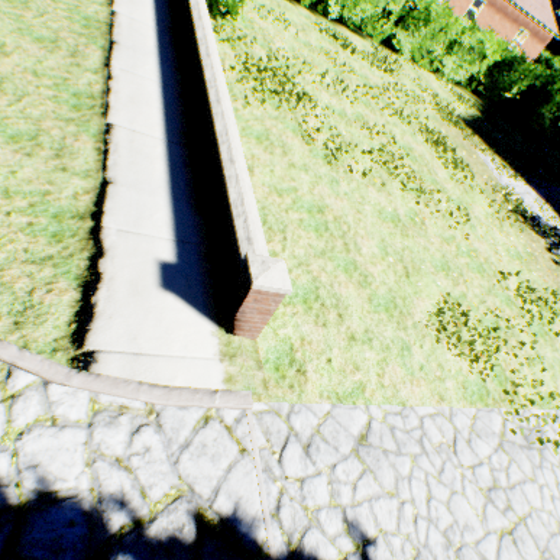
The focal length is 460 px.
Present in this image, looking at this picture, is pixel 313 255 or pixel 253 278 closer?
pixel 253 278

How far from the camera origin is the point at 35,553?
10.6 feet

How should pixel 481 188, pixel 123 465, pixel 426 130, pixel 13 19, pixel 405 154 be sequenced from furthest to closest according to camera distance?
1. pixel 426 130
2. pixel 481 188
3. pixel 405 154
4. pixel 13 19
5. pixel 123 465

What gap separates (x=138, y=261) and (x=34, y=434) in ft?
7.28

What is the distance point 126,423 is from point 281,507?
160 cm

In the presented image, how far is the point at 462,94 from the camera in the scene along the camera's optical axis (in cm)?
2088

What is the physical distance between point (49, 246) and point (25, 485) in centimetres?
246

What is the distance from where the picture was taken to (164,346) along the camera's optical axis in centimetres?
479

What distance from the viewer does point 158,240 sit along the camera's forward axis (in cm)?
580

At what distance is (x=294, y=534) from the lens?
4054 millimetres

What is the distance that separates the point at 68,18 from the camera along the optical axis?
864 cm

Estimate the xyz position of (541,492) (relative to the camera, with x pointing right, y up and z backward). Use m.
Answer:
(3.55, -2.88, -5.74)

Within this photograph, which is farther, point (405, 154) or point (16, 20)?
point (405, 154)

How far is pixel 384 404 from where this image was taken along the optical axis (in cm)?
565

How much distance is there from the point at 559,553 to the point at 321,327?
4.06 m

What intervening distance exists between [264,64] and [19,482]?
10557mm

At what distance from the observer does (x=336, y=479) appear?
15.2 ft

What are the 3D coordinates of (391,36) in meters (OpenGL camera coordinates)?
(4.65, 9.84, -19.35)

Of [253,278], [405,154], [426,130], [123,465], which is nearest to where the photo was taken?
[123,465]

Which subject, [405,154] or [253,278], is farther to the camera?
[405,154]

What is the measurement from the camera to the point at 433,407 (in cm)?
599

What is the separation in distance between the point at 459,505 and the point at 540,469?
1.89 metres

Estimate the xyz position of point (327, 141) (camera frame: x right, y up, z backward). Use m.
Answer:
(1.11, 3.02, -10.41)
